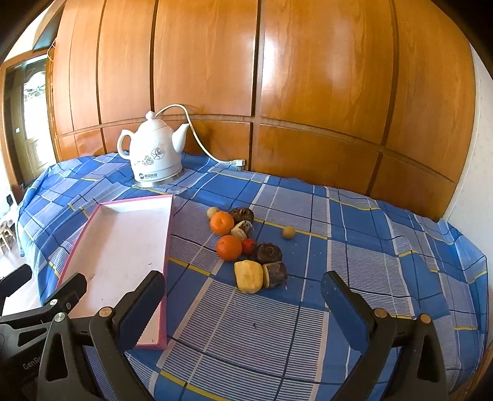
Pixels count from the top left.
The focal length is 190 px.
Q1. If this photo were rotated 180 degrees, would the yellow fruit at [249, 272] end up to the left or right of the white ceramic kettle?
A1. left

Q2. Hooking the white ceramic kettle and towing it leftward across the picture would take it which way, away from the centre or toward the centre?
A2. away from the centre

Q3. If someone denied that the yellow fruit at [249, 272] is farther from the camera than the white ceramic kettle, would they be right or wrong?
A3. right

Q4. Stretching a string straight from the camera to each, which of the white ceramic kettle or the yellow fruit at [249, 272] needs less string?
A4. the yellow fruit

